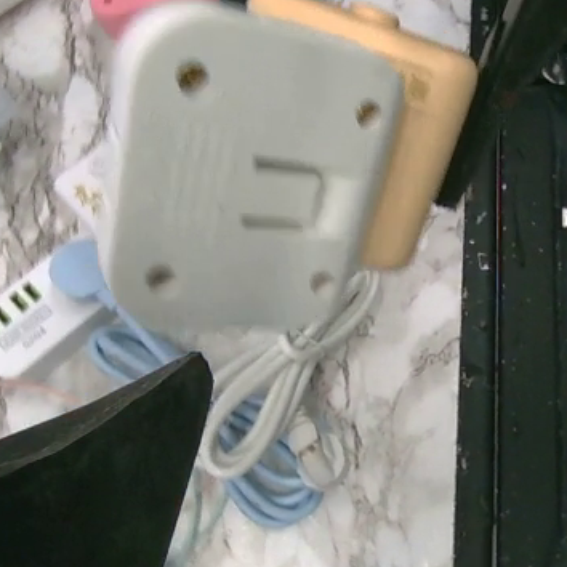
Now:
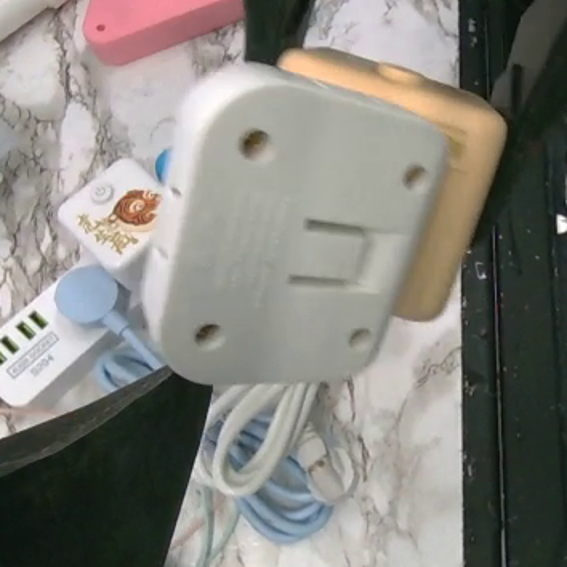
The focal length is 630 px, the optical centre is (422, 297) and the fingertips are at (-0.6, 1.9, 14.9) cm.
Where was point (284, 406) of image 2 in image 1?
[276, 388]
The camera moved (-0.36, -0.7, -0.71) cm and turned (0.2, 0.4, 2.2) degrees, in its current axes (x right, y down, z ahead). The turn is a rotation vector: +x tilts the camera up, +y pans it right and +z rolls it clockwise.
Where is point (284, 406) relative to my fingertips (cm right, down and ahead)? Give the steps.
Match in image 1: (276, 388)
Lens distortion: small
Without the rotation = (276, 388) rotated by (-0.2, -0.4, -2.2) degrees = (275, 396)
Parallax in y = 396 - 406 = -10 px
Pixels from centre = 396 - 297 = 99 px
Depth = (focal length · move down - pixels from centre · move ahead) / parallax = (630 · (-0.7) - 99 · (-0.71)) / (-10) = (-441 - (-70.29)) / (-10) = -370.71 / (-10) = 37.1 cm
Right of the camera = (x - centre x) · depth / focal length = (284 - 422) · 37.1 / 630 = -8.1 cm
Down from the camera = (y - centre y) · depth / focal length = (406 - 297) · 37.1 / 630 = 6.4 cm
Offset = (right, down, depth) - fingertips = (-8.1, 6.4, 37.1) - (-0.6, 1.9, 14.9) = (-7.5, 4.5, 22.2) cm
Between the fingers? no
